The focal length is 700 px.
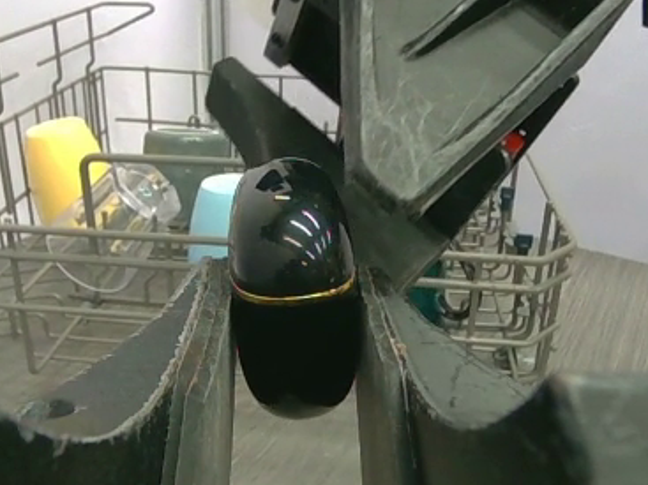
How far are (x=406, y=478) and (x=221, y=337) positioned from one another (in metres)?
0.046

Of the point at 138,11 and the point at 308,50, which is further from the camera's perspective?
the point at 138,11

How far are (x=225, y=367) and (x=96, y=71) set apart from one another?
801 millimetres

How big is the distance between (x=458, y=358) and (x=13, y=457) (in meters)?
0.064

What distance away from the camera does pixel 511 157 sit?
20.0cm

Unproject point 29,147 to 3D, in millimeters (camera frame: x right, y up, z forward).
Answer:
(-286, 93, 661)

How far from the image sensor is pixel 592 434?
33 mm

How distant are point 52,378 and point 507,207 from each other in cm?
41.1

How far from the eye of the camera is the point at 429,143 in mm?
124

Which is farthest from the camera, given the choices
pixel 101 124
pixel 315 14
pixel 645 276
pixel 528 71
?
pixel 101 124

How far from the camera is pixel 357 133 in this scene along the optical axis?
123 millimetres

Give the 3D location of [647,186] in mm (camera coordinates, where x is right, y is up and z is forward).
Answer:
(364, 64, 781)

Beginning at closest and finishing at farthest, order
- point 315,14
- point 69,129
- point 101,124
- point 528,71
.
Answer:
point 528,71, point 315,14, point 69,129, point 101,124

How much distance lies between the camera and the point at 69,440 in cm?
4.2

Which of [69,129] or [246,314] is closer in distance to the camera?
[246,314]

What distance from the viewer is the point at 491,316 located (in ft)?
1.949

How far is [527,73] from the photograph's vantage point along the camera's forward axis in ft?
0.465

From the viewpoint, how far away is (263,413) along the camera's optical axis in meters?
0.522

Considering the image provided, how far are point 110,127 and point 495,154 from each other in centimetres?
76.8

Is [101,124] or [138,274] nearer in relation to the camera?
[138,274]

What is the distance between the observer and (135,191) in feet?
1.825

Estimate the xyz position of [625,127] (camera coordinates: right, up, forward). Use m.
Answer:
(0.338, 0.129, 0.770)
